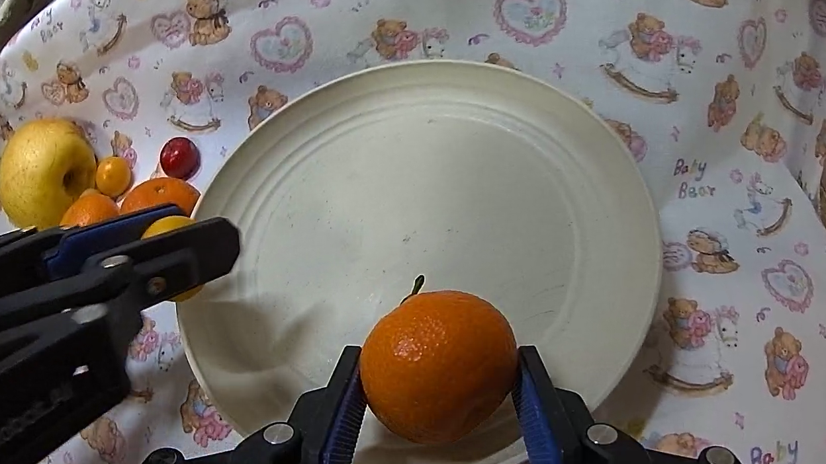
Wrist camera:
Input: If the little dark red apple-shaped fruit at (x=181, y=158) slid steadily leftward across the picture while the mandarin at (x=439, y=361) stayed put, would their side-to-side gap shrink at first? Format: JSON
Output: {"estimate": "no"}
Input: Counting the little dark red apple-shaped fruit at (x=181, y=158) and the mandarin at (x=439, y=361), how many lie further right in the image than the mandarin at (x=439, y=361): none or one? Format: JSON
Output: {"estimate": "none"}
